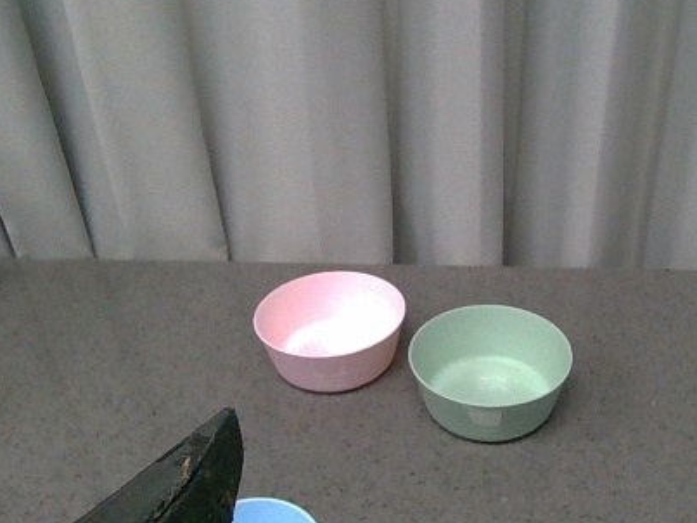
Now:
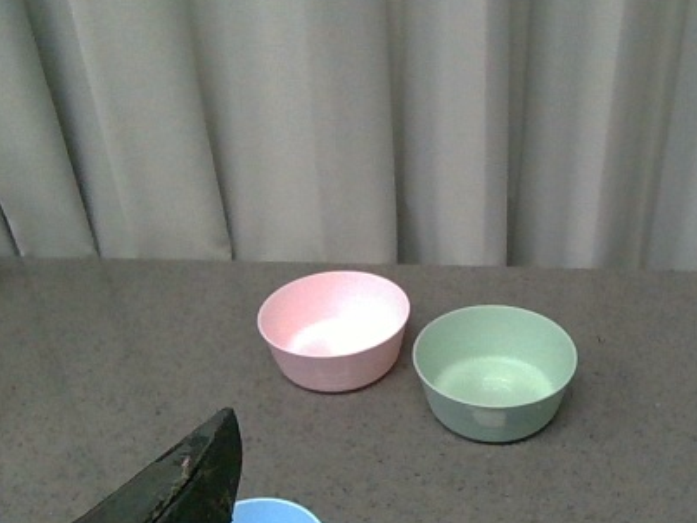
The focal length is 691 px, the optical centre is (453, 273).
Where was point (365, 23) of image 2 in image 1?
[360, 24]
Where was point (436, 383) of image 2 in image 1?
[432, 383]
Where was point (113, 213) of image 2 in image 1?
[109, 215]
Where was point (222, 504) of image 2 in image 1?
on the gripper
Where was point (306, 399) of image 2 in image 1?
[303, 399]
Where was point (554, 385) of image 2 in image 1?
[550, 384]
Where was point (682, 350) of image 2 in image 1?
[677, 349]
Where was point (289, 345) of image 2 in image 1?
[285, 345]
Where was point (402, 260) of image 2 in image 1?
[398, 260]
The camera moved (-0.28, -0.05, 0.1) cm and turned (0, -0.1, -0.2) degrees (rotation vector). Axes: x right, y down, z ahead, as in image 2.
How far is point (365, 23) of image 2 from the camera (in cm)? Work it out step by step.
Same point in image 1: (360, 24)
Lens distortion: small
Corrected for the turn = (360, 24) rotated by (0, 0.1, 0.2) degrees = (362, 24)
Shift in x = 362 - 365 = -3 px, too small to triangulate
Estimated depth ~ 60.5 cm
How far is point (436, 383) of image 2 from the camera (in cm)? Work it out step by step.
Same point in image 1: (432, 383)
Lens distortion: small
Corrected for the turn = (432, 383) rotated by (0, 0.1, 0.2) degrees = (433, 383)
Shift in x = 433 - 436 = -3 px, too small to triangulate
Estimated depth ~ 53.6 cm
